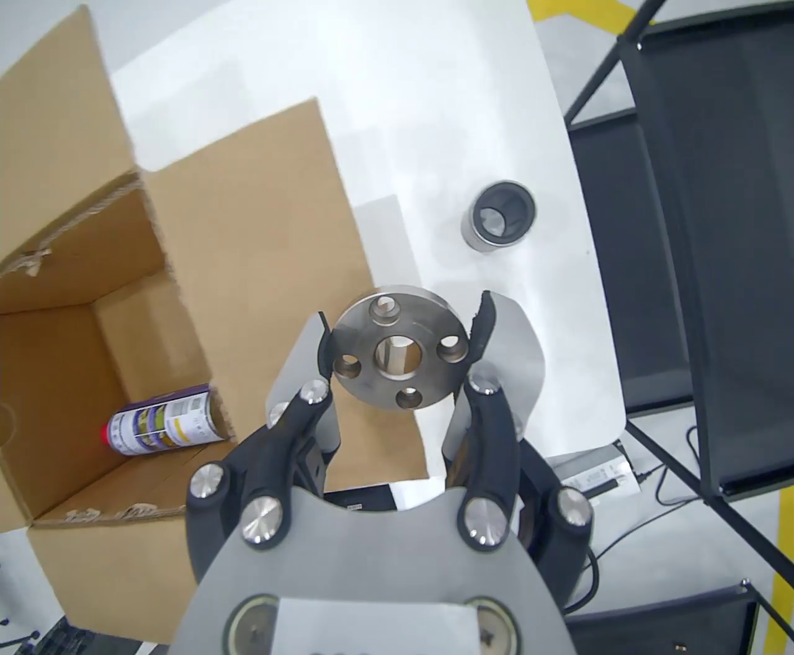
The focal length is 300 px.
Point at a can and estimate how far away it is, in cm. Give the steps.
Pixel: (186, 417)
Endpoints: (156, 397), (168, 450)
Size in pixels = sqrt((168 - 156)^2 + (450 - 397)^2) = 54 px
Physical size: about 6.1 cm
Depth = focal length * physical size / size in pixels = 300 * 6.1 / 54 = 33.9 cm
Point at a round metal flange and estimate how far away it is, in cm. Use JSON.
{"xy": [401, 344], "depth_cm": 12.3}
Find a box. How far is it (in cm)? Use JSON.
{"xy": [139, 285], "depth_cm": 37.0}
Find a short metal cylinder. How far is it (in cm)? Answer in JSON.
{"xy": [505, 217], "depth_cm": 28.0}
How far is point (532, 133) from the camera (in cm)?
27.8
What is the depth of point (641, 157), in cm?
73.1
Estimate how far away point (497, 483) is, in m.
0.07
